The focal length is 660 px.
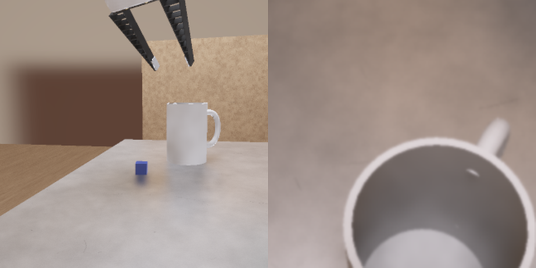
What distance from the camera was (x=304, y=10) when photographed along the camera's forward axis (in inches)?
16.47

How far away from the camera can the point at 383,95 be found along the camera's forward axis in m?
0.392

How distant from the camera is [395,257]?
34.3 centimetres

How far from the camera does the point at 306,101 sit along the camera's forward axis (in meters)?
0.388
